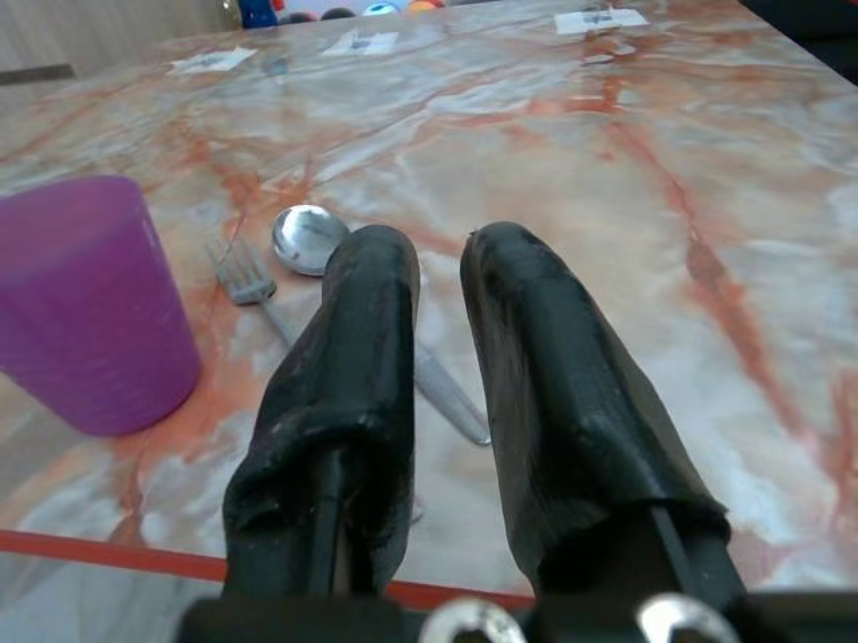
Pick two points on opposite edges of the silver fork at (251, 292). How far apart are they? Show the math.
Real span ≈ 2.3 cm
Edge pixels: (235, 303), (273, 280)
Span in the image = √((273 - 235)² + (303 - 280)²) = 44 px
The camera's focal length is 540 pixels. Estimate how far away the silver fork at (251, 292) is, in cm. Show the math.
Depth = focal length × real span / span in the image = 540 × 2.3 / 44 = 28.2 cm
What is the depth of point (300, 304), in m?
0.27
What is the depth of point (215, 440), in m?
0.21
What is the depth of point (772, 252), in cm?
25.5
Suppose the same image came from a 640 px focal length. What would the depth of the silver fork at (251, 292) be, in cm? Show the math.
Depth = focal length × real span / span in the image = 640 × 2.3 / 44 = 33.5 cm
